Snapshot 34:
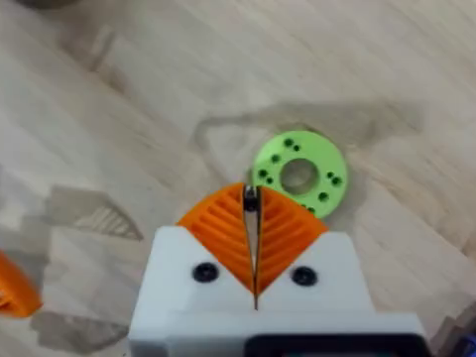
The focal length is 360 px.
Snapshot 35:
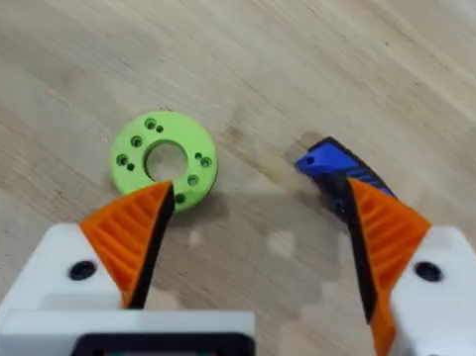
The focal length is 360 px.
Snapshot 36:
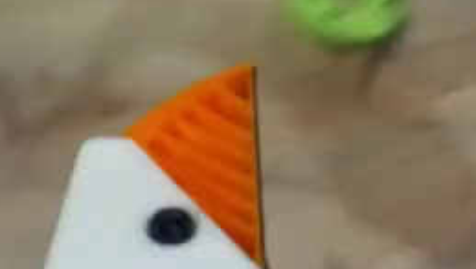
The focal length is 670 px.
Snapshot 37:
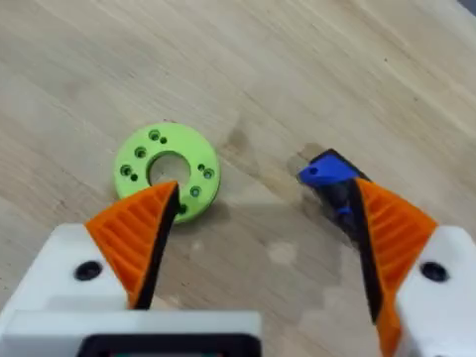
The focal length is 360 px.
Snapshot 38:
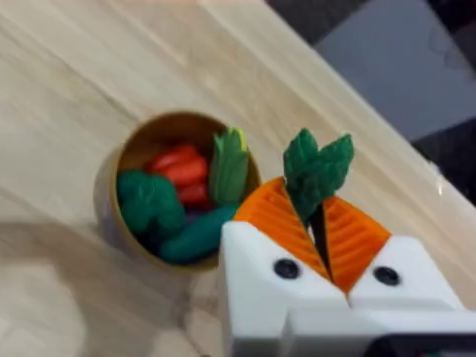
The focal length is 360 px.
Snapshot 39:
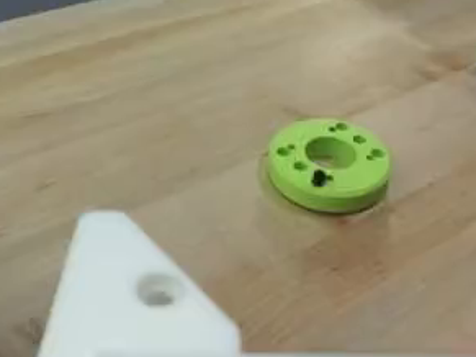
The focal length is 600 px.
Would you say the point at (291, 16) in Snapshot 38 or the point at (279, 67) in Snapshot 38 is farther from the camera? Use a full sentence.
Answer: Comparing how far the point at (291, 16) in Snapshot 38 and the point at (279, 67) in Snapshot 38 are from the camera, the farther is the point at (291, 16) in Snapshot 38.
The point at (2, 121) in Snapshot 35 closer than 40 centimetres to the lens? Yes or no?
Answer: yes
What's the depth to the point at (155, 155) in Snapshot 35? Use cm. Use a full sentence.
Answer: The depth of the point at (155, 155) in Snapshot 35 is 32.5 centimetres.
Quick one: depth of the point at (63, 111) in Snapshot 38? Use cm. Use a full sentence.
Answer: The point at (63, 111) in Snapshot 38 appears at a camera distance of 36.1 centimetres.
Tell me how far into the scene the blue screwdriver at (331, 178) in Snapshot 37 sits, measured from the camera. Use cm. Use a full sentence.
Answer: The blue screwdriver at (331, 178) in Snapshot 37 is at a depth of 31.9 centimetres.
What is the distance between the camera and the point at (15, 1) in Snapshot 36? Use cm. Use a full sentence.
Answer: The estimated depth of the point at (15, 1) in Snapshot 36 from the camera is 42.5 centimetres.
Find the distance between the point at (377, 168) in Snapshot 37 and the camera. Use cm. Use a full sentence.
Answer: The camera sees the point at (377, 168) in Snapshot 37 at a depth of 36.8 centimetres.
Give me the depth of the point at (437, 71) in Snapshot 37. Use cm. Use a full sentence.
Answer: The image puts the point at (437, 71) in Snapshot 37 at a depth of 39.4 centimetres.
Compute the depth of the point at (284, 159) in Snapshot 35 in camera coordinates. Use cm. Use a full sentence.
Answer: The camera sees the point at (284, 159) in Snapshot 35 at a depth of 34.7 centimetres.
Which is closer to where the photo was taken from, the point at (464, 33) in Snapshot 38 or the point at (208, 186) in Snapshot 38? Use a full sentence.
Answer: Between the point at (464, 33) in Snapshot 38 and the point at (208, 186) in Snapshot 38, the one closer to the camera is the point at (208, 186) in Snapshot 38.
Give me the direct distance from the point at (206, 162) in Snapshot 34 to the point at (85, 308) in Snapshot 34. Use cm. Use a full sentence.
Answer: The distance separating the point at (206, 162) in Snapshot 34 and the point at (85, 308) in Snapshot 34 is roughly 20.8 centimetres.
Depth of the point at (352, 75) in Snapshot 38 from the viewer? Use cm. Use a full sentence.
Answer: The distance from the camera to the point at (352, 75) in Snapshot 38 comes out to 168.7 centimetres.
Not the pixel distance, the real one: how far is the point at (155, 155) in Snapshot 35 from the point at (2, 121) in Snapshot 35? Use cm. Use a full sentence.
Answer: The actual distance between the point at (155, 155) in Snapshot 35 and the point at (2, 121) in Snapshot 35 is close to 13.0 centimetres.
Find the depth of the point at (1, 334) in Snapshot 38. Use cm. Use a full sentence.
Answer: Measured from the camera, the point at (1, 334) in Snapshot 38 is 29.1 centimetres away.
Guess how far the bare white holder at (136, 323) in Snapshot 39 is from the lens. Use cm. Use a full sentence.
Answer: The distance from the camera to the bare white holder at (136, 323) in Snapshot 39 comes out to 15.0 centimetres.
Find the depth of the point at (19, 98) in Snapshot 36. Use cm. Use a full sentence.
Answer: The point at (19, 98) in Snapshot 36 has a depth from the camera of 40.0 centimetres.
